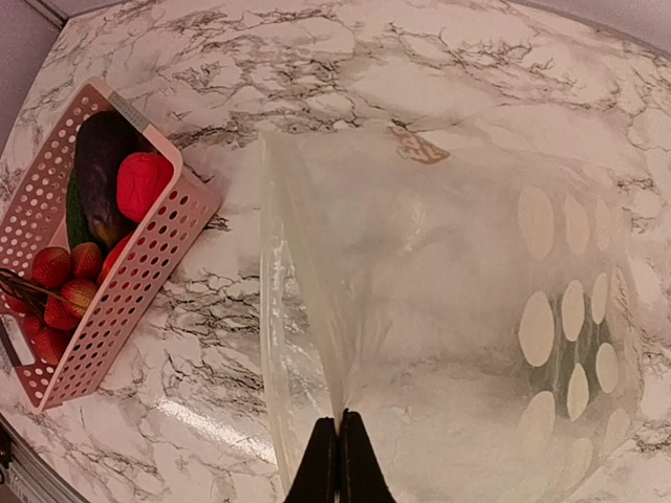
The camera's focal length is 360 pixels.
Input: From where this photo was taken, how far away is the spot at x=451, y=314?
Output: About 26.6 cm.
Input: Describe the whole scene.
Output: A pink perforated basket holding a dark purple eggplant, red round items and a bunch of reddish fruit sits at the left on a white marble-patterned surface. Beside it lies a large translucent sheet or bag with pale oval spots at its right side. The dark tips of a gripper reach in from the bottom edge and meet the translucent material.
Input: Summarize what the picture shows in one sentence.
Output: A dark gripper is at a translucent plastic-like sheet or bag on a marble-patterned surface, next to a pink basket of produce-like items.
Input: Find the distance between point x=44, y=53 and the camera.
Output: Roughly 51.5 cm.
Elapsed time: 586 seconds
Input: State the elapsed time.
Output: 586 seconds
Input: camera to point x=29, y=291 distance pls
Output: It's 24.8 cm away.
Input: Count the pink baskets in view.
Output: One
